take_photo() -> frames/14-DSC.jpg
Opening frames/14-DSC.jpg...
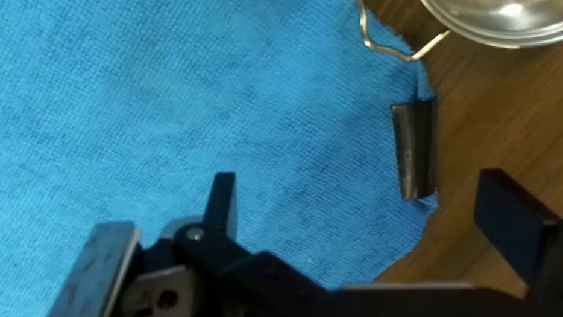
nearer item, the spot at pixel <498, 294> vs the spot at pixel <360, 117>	The spot at pixel <498, 294>
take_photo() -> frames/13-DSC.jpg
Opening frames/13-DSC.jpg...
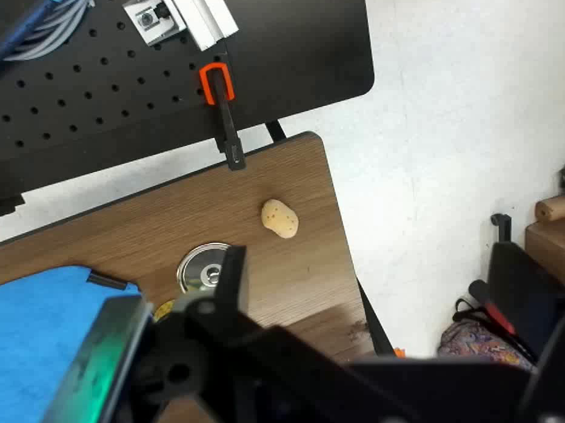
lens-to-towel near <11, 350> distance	593 millimetres
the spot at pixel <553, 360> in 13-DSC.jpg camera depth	85 millimetres
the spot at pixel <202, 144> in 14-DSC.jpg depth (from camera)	206 millimetres
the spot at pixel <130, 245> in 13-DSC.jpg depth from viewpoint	575 millimetres
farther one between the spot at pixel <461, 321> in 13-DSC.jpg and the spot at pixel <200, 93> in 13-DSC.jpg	The spot at pixel <461, 321> in 13-DSC.jpg
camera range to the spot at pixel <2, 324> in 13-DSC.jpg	576 millimetres
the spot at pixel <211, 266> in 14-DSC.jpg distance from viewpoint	100 millimetres
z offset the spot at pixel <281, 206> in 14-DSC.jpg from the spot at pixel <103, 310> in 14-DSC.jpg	135 millimetres
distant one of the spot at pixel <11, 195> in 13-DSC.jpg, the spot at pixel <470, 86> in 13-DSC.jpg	The spot at pixel <470, 86> in 13-DSC.jpg
